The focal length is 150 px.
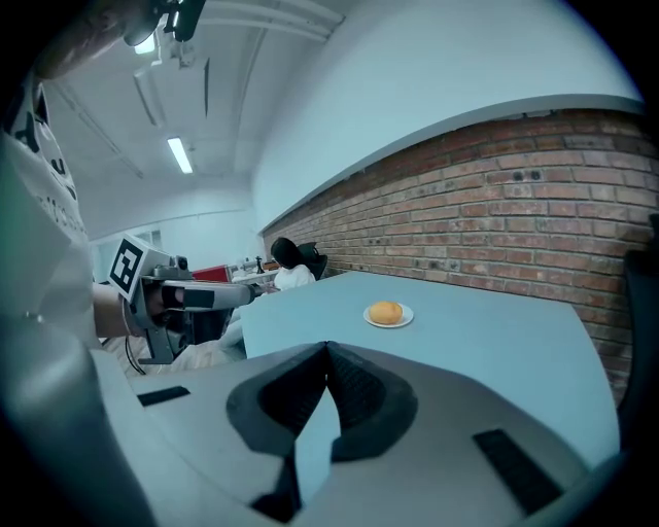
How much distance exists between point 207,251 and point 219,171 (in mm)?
2008

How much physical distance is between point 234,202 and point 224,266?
1625 mm

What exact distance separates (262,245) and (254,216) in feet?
2.496

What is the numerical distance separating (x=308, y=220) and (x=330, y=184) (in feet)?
1.936

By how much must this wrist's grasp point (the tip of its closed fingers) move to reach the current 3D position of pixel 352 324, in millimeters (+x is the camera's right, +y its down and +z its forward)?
(74, 126, 346)

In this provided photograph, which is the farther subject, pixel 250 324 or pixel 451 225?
pixel 451 225

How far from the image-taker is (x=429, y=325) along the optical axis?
378 mm

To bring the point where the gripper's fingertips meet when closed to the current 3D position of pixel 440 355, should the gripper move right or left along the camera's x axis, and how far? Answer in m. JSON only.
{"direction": "right", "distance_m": 0.241}

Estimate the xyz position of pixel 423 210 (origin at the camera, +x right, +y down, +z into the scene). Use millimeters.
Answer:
(454, -269, 673)

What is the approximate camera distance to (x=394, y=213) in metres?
0.810

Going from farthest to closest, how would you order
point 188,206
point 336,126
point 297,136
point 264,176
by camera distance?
point 188,206, point 264,176, point 297,136, point 336,126

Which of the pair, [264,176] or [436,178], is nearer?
[436,178]

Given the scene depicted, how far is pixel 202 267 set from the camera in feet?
10.266

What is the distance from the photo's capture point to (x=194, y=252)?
3009 millimetres

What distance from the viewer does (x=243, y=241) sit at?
11.829ft

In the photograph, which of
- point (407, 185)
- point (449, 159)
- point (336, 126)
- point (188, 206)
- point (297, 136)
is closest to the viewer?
point (449, 159)

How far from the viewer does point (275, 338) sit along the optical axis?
1.383 ft

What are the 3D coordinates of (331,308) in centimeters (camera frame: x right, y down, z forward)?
(0.2, 16.5, 58.8)

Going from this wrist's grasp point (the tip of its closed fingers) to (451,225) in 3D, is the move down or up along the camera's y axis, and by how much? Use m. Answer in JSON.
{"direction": "up", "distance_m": 0.229}

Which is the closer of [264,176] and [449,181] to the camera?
[449,181]

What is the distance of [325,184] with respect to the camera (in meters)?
1.110

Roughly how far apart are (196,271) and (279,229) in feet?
7.422

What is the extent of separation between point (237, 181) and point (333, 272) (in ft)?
12.448

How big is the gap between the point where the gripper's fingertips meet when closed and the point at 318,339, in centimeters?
33.2

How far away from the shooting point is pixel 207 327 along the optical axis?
169 millimetres

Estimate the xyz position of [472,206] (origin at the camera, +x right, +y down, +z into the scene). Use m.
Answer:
(0.583, -0.244, 0.489)

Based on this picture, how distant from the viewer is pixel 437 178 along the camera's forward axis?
1.899ft
